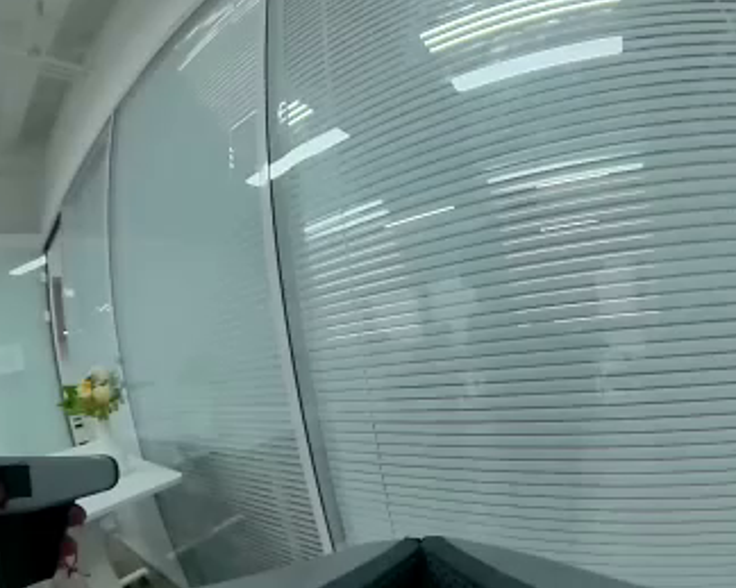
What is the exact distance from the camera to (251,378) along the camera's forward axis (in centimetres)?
71.5

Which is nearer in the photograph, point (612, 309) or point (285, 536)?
point (612, 309)

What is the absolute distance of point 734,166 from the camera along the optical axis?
0.873ft

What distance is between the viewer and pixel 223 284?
2.488 ft

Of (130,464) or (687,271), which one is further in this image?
(130,464)

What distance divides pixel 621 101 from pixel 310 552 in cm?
100.4

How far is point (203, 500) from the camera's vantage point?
2.895 ft

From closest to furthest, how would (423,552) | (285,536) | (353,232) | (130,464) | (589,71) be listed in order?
(423,552) → (589,71) → (353,232) → (285,536) → (130,464)

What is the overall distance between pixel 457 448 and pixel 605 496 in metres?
0.235

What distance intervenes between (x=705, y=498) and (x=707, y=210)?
1.277ft

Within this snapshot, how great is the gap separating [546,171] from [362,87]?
34.6cm

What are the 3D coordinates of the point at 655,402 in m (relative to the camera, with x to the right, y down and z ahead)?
(0.359, 0.127, 0.322)

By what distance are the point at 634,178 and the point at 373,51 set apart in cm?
46.6

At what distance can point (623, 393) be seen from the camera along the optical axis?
0.346 metres

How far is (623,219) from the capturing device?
0.350m

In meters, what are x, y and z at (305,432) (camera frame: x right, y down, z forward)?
(-0.128, 0.264, 0.636)

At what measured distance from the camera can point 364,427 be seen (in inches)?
22.63

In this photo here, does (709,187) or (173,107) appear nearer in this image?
(709,187)

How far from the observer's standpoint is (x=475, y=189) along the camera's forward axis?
45.8 cm

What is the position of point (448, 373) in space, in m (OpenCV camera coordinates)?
(0.118, 0.116, 0.486)

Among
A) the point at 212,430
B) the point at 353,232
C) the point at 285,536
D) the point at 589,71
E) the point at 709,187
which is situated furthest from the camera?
the point at 212,430

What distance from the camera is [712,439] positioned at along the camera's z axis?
0.273m

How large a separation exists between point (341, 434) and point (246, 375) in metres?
0.258
